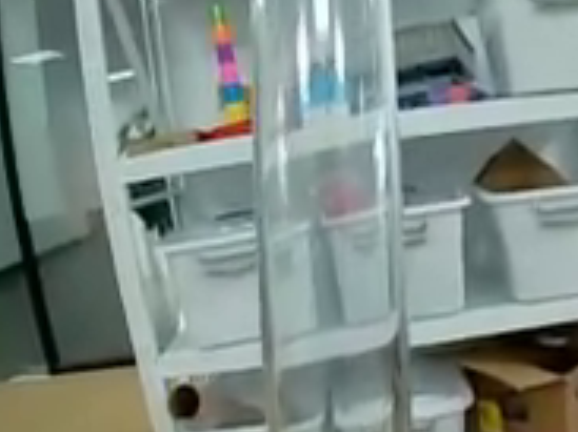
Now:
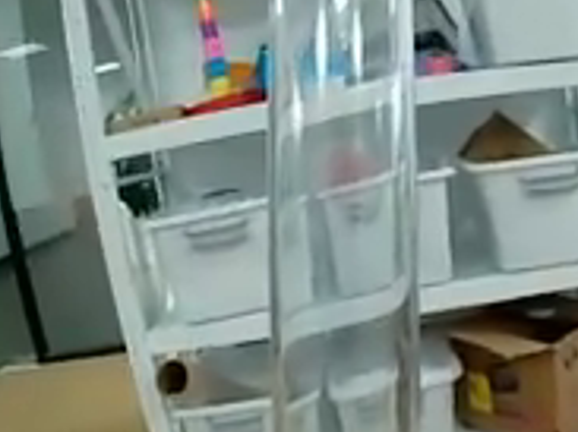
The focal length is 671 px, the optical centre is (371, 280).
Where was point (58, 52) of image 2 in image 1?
[73, 65]
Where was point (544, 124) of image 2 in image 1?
[560, 151]
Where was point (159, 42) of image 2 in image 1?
[175, 61]
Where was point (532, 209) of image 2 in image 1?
[546, 239]
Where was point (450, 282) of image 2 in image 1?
[462, 311]
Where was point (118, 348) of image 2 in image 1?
[128, 361]
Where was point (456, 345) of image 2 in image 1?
[468, 374]
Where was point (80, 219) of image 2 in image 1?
[92, 229]
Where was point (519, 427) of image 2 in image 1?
out of view
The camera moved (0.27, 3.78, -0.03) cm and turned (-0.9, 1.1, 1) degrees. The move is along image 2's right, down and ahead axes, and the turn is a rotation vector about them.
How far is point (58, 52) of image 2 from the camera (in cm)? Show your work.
Match in image 1: (73, 65)
Lens distortion: too large to triangulate
Estimated depth: about 286.4 cm
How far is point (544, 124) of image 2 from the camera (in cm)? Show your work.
Match in image 1: (560, 151)
Lens distortion: too large to triangulate
Estimated depth: about 174.4 cm
